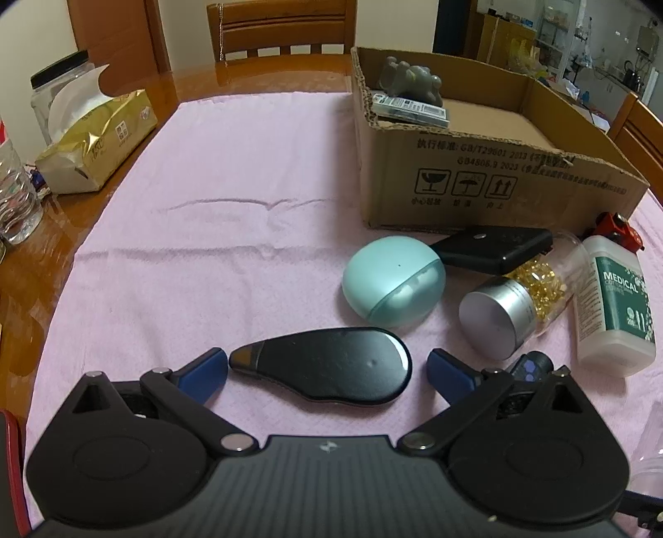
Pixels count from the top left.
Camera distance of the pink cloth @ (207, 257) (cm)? Maybe 18.9 centimetres.
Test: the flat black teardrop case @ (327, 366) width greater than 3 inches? No
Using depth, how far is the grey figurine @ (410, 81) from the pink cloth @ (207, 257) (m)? My estimate is 0.277 metres.
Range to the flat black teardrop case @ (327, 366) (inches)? Looks like 5.2 inches.
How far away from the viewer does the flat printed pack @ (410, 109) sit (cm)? The depth is 25.9 centimetres.
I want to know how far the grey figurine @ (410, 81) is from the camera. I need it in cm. It's about 27.8 centimetres away.
